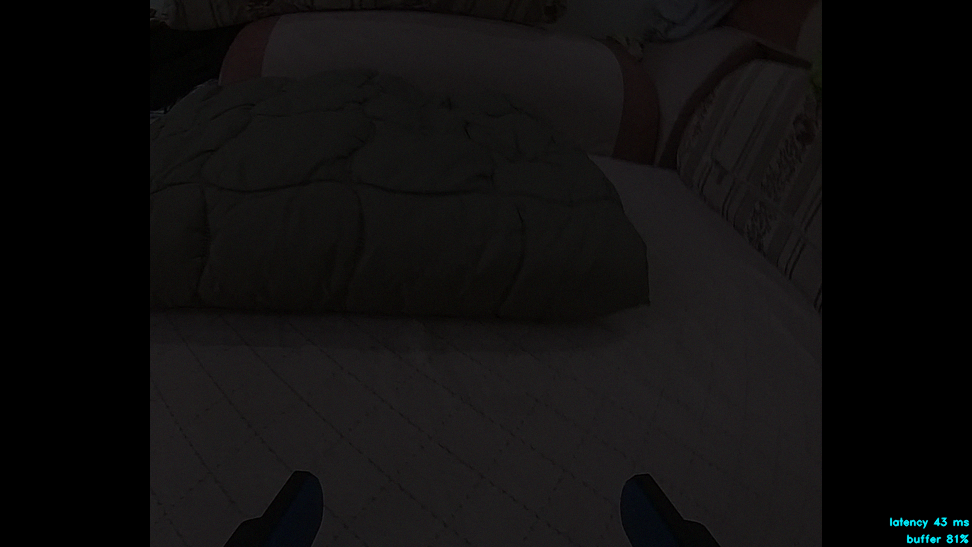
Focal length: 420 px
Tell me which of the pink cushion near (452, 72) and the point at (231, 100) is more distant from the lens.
the pink cushion near (452, 72)
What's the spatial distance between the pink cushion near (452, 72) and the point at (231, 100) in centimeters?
41.3 cm
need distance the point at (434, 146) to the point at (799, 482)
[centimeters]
36.1 cm
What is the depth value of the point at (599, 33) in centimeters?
87.2 cm
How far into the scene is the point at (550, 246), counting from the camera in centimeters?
26.4 cm
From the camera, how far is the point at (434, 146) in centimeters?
29.2 cm
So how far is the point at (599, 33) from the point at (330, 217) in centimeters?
91.9 cm
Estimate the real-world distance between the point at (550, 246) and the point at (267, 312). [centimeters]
19.3 cm
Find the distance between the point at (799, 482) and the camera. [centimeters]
21.7 cm
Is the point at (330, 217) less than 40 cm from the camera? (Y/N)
Y
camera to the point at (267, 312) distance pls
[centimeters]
26.1 cm
